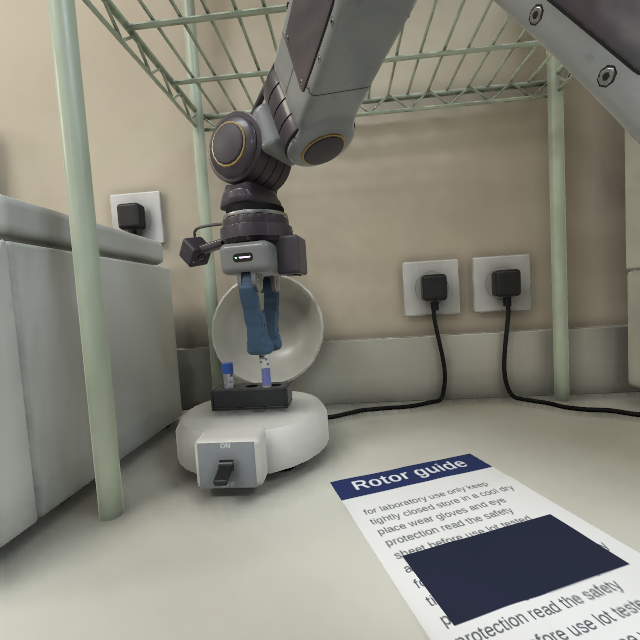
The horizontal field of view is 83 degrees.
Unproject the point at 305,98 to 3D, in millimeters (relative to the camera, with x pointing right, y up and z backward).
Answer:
(-10, 156, -252)

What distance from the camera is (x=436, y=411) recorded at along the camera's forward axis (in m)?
0.502

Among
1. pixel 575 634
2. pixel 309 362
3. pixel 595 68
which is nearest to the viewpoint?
pixel 595 68

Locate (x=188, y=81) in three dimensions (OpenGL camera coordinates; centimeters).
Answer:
(-16.4, 29.7, -44.7)

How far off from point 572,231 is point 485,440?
1.186 feet

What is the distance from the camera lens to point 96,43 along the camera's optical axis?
1.878 ft

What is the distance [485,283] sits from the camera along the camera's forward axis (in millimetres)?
545

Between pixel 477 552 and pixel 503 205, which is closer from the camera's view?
pixel 477 552

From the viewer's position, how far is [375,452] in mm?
383

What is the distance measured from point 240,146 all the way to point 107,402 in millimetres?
239

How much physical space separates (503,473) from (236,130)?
1.259 ft

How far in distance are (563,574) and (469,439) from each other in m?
0.197

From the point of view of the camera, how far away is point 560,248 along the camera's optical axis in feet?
1.631

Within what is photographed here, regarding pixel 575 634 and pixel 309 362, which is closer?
pixel 575 634

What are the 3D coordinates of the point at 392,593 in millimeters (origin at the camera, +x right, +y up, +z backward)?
(41, -153, -201)

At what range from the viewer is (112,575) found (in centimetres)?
22.8

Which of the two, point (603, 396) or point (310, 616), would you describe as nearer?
point (310, 616)

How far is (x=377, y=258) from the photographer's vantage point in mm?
563

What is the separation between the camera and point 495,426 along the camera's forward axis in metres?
0.434

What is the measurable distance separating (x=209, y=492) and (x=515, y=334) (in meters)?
0.467

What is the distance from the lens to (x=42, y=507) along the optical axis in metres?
0.283

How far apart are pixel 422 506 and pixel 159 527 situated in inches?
8.02

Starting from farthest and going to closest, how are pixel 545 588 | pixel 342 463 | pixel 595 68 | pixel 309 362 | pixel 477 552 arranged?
pixel 309 362
pixel 342 463
pixel 477 552
pixel 545 588
pixel 595 68
